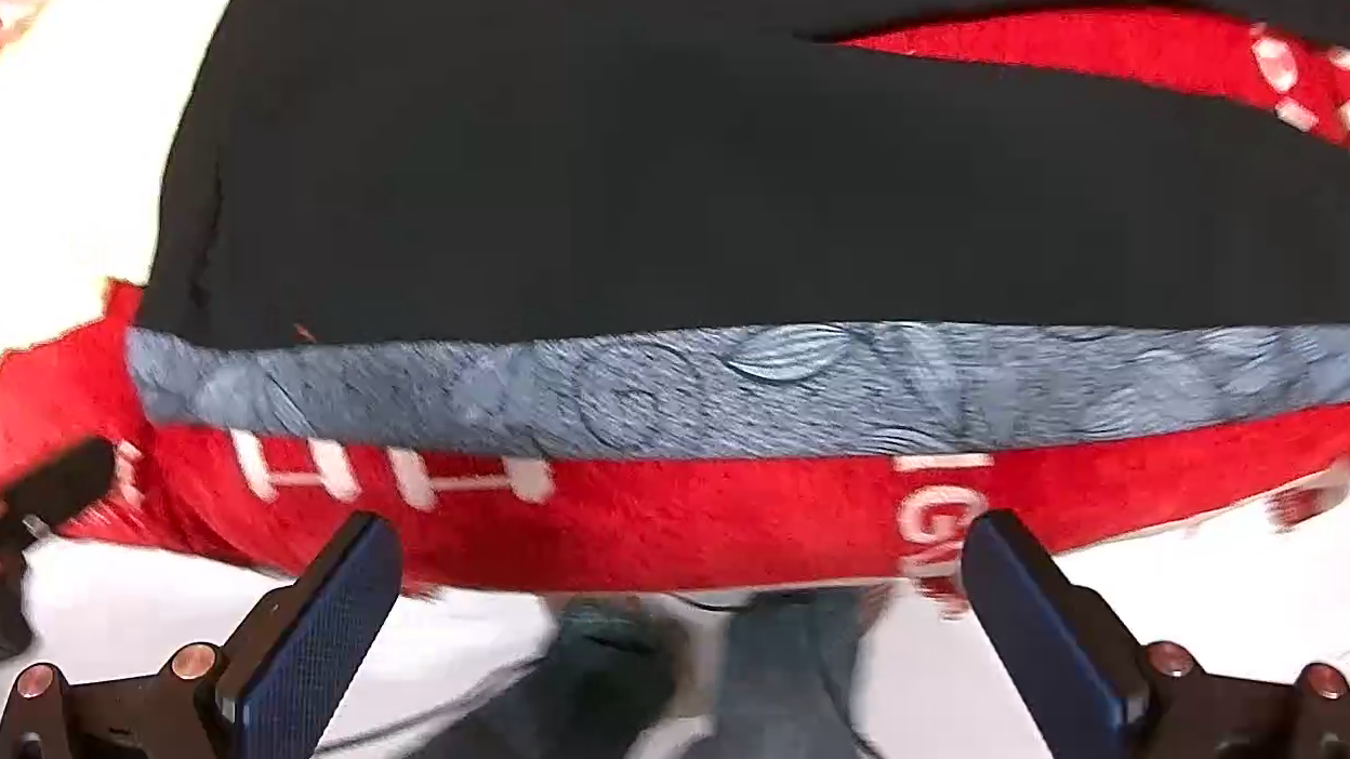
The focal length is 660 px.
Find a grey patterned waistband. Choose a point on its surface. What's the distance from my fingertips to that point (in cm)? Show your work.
Where the fingertips would meet: pixel (688, 508), depth ≈ 12.9 cm
Grey patterned waistband: pixel (812, 388), depth ≈ 25.6 cm
Ahead = object depth − fingertip depth = 25.6 − 12.9 = 12.7 cm
Right of the fingertips ≈ 5.0 cm
Down from the fingertips ≈ -1.2 cm
Total distance = √(ahead² + right² + down²) = √(12.7² + 5.0² + (-1.2)²) = 13.7 cm
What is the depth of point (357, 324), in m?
0.27
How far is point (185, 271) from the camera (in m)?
0.28
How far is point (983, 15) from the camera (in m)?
0.27
